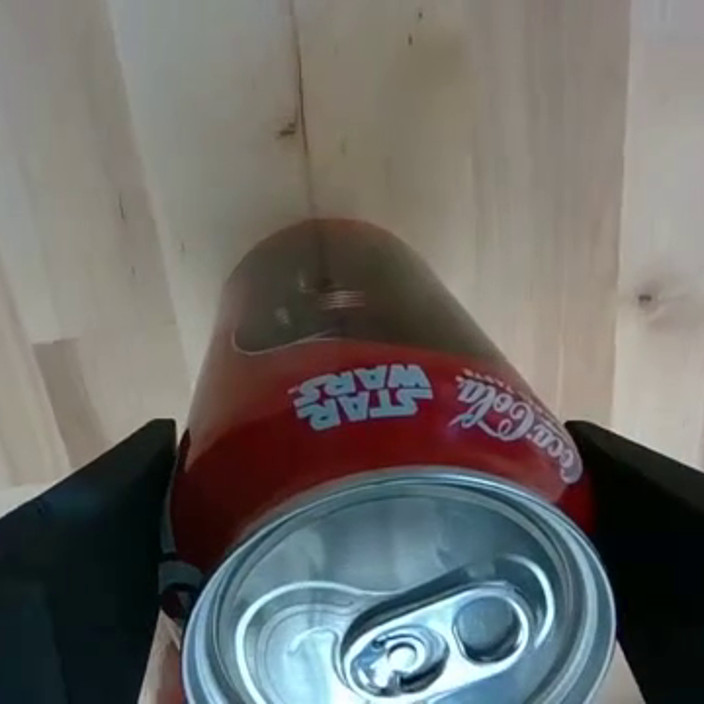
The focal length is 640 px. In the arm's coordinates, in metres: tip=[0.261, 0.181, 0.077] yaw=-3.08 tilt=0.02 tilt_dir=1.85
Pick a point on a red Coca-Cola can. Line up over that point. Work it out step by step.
Red Coca-Cola can: pixel (374, 372)
Spot straight below the gripper: (392, 453)
Error right in the picture ≈ -0.005 m
Error up in the picture ≈ 0.025 m
Picture right, in the arm's axes = (cos(yaw), sin(yaw)) = (cos(-3.08), sin(-3.08)) = (-0.998, -0.062)
Picture up, in the arm's axes = (-sin(yaw), cos(yaw)) = (0.062, -0.998)
Move = error right × picture right + error up × picture up = -0.005 × (-0.998, -0.062) + 0.025 × (0.062, -0.998) = (0.007, -0.025) m
New position = tip + move = (0.261, 0.181) + (0.007, -0.025) = (0.268, 0.156) m
Distance to move = √(0.007² + (-0.025)²) = 0.026 m
Already lined up (within 0.02 m)? 0.026 ≥ 0.02, so no
